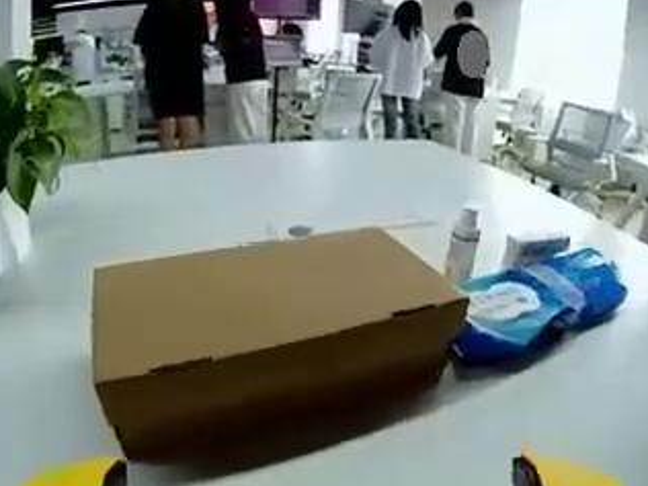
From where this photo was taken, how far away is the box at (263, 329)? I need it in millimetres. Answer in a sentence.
The distance from the camera to the box at (263, 329) comes out to 297 mm.
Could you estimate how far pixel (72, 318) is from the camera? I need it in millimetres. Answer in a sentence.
The distance between the lens and pixel (72, 318) is 429 mm.
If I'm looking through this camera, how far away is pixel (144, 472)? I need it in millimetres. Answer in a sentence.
The z-distance from the camera to pixel (144, 472) is 270 mm.
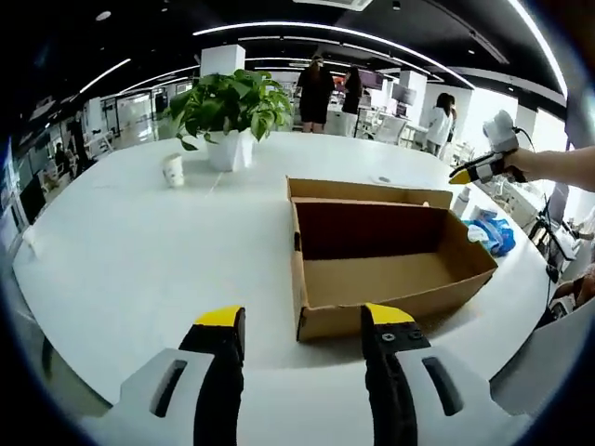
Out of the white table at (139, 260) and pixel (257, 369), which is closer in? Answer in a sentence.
Between the white table at (139, 260) and pixel (257, 369), the one closer to the camera is pixel (257, 369).
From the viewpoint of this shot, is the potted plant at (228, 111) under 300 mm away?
No.
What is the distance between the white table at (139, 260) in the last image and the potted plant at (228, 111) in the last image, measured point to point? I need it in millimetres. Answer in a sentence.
The 3D distance between the white table at (139, 260) in the last image and the potted plant at (228, 111) in the last image comes to 383 mm.
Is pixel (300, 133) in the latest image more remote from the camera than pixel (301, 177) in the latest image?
Yes.
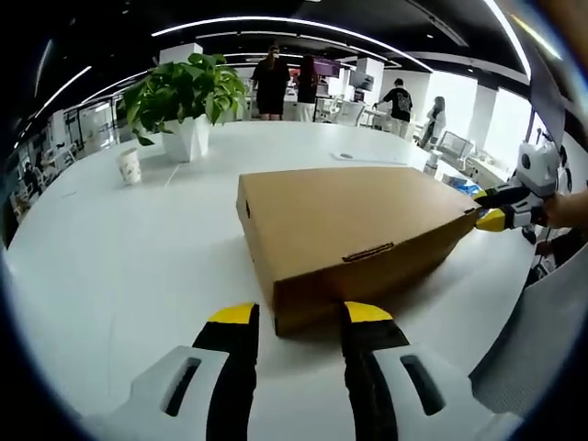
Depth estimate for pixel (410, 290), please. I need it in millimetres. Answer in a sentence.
Measured from the camera, pixel (410, 290) is 210 mm away.
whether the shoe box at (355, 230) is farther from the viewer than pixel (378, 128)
No.
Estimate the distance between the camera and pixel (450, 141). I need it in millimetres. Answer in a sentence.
Looking through the camera, pixel (450, 141) is about 2424 mm away.
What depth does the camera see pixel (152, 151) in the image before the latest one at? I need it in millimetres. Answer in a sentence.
From the lens, pixel (152, 151) in the image before the latest one is about 740 mm away.
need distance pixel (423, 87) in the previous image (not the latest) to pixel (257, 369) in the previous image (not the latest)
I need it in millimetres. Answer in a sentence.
The actual distance between pixel (423, 87) in the previous image (not the latest) and pixel (257, 369) in the previous image (not the latest) is close to 7575 mm.
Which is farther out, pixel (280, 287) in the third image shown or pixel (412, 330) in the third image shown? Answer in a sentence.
Measured from the camera, the farther of pixel (280, 287) in the third image shown and pixel (412, 330) in the third image shown is pixel (412, 330) in the third image shown.
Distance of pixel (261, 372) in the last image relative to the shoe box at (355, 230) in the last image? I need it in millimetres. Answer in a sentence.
distance from the shoe box at (355, 230) in the last image to pixel (261, 372) in the last image is roughly 147 mm
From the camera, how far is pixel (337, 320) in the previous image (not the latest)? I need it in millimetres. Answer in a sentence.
The scene depth at pixel (337, 320) in the previous image (not the latest) is 162 mm.
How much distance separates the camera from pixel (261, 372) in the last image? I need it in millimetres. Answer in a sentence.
The scene depth at pixel (261, 372) in the last image is 130 mm.
